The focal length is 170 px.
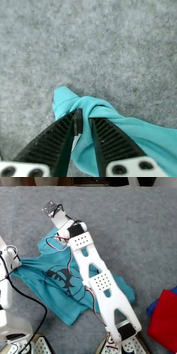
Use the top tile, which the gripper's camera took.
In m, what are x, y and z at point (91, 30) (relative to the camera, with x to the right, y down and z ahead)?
(0.002, -0.044, 0.129)

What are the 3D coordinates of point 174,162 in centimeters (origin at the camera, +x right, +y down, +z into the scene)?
(6.4, 5.5, 12.5)

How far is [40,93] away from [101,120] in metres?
0.052

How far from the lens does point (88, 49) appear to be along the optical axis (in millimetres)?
130

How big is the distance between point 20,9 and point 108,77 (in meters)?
0.083

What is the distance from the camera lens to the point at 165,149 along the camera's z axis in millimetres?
123

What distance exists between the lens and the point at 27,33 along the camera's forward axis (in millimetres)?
127

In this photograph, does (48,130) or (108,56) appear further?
(108,56)

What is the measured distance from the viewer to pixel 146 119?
0.454 feet

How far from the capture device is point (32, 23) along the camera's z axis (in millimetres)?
126

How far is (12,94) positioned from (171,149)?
127 millimetres

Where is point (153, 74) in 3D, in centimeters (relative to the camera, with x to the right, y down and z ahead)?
(5.3, -1.1, 13.6)

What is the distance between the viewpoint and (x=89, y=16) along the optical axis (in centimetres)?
12.8

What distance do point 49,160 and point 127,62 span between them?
91 mm

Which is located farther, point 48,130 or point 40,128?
point 40,128

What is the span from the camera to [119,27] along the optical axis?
13.0 cm

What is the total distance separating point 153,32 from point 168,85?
44mm

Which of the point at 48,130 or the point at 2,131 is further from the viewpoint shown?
the point at 2,131

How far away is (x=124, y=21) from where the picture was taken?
13.0cm

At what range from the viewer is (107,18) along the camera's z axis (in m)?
0.128

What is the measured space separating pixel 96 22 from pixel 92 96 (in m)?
0.058
